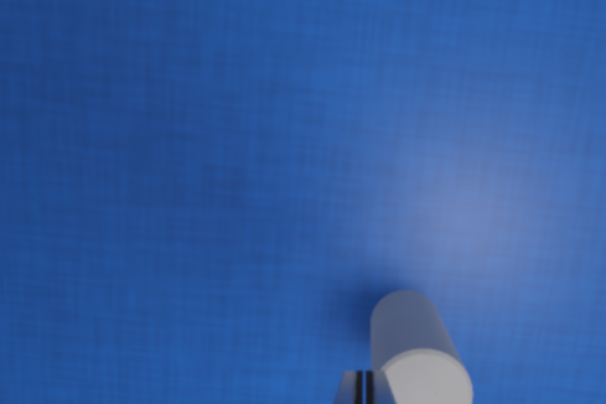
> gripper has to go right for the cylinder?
Yes
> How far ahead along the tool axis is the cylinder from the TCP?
~2.5 centimeters
